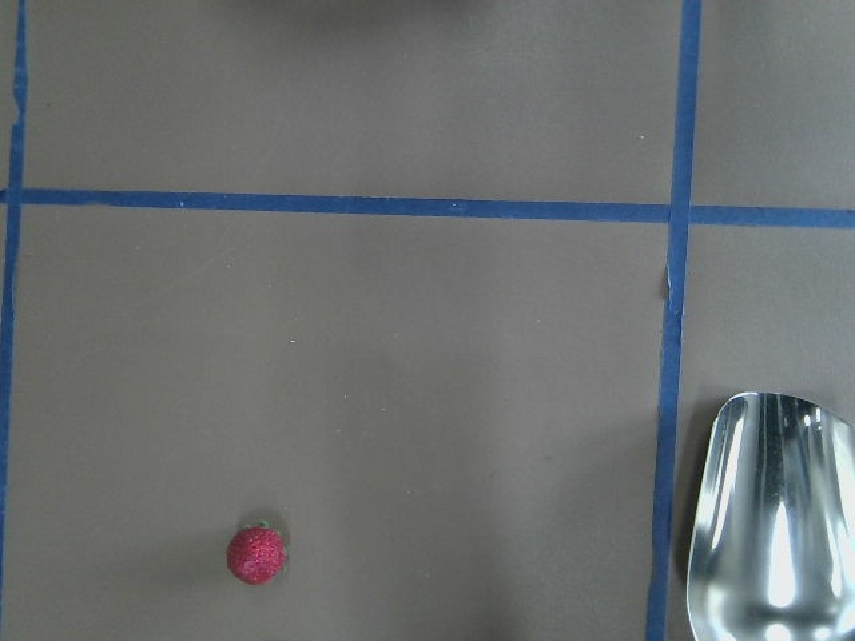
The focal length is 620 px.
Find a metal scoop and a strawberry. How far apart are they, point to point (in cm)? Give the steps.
Metal scoop: pixel (772, 537), depth ≈ 31.5 cm
Strawberry: pixel (257, 554), depth ≈ 34.5 cm
Gap in the image plane ≈ 27.3 cm
Depth gap = 34.5 − 31.5 = 3.0 cm
Total distance = √(gap in the image plane² + depth gap²) = √(27.3² + 3.0²) = 27.5 cm
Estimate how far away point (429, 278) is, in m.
0.356
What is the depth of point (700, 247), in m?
0.337
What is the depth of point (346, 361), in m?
0.362
